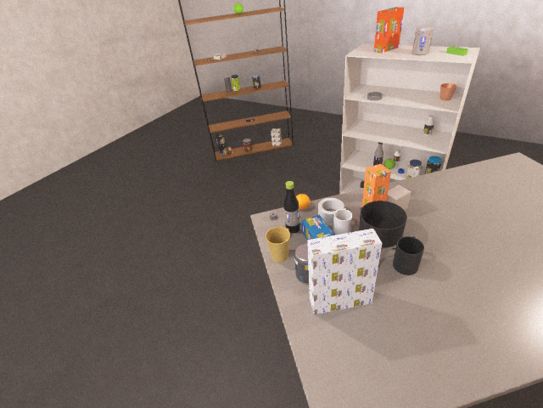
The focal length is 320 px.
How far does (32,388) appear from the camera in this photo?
1.589 meters

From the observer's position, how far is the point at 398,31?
1.876 metres

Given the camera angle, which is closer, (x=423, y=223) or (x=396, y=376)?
(x=396, y=376)

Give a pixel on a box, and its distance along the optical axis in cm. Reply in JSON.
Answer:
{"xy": [376, 184], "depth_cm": 123.1}

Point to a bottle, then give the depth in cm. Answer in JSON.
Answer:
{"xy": [291, 209], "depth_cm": 123.8}

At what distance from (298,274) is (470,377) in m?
0.547

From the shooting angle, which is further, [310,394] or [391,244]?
[391,244]

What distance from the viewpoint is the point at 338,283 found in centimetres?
93.7

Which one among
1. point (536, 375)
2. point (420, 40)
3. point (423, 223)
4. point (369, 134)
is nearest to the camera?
point (536, 375)

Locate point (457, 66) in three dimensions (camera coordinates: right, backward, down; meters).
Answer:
(1.104, -1.891, -0.812)

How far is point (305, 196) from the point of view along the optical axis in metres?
1.400

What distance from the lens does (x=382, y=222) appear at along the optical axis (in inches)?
51.69

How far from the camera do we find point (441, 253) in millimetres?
1161

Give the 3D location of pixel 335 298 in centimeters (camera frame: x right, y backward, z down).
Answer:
(19.7, -98.2, 29.1)

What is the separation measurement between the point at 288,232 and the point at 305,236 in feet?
0.446

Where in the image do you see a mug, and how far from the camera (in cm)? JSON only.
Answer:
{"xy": [406, 260], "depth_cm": 106.1}

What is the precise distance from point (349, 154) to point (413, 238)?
4.917ft

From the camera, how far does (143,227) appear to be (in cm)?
248.5

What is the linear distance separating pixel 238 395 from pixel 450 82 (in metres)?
2.109

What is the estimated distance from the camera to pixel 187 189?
2843 millimetres
